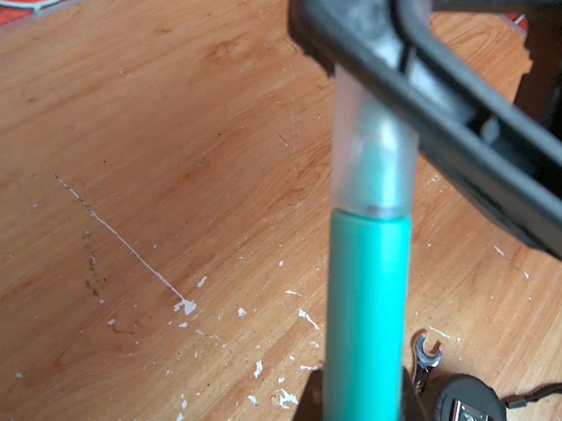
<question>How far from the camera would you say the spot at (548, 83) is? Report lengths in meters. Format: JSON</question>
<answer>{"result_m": 0.068}</answer>
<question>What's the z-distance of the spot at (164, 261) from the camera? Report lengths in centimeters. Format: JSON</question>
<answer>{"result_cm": 33.7}</answer>
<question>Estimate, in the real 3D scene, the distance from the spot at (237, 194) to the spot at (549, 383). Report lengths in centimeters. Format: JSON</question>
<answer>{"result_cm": 32.8}</answer>
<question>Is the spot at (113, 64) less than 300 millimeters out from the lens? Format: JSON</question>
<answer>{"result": false}</answer>
